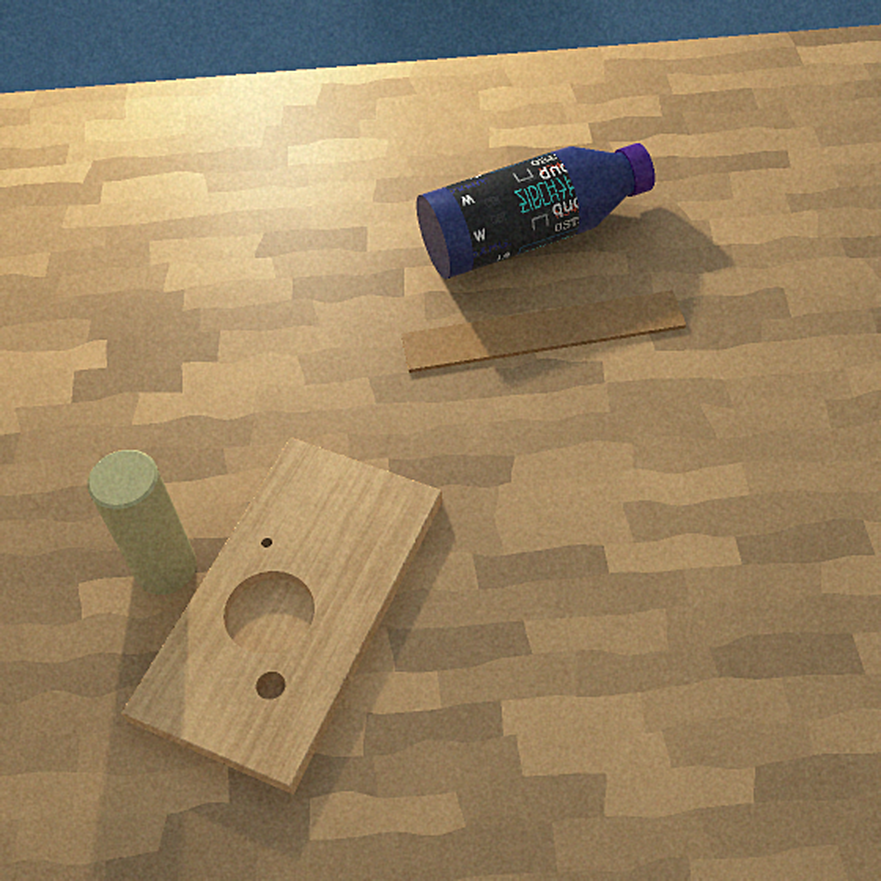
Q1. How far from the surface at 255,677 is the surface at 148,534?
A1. 85 mm

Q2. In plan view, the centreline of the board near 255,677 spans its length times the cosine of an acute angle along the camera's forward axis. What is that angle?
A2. 27°

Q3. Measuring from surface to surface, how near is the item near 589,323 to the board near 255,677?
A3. 72 mm

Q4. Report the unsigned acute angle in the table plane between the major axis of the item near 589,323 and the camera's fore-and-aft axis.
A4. 84°

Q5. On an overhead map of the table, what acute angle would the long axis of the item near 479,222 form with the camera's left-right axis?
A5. 23°

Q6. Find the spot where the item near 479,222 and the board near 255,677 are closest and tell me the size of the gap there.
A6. 135 mm

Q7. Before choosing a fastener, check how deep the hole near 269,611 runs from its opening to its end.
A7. 9 mm

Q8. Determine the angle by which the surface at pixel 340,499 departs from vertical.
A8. 90°

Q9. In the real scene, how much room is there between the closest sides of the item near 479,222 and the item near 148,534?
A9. 218 mm

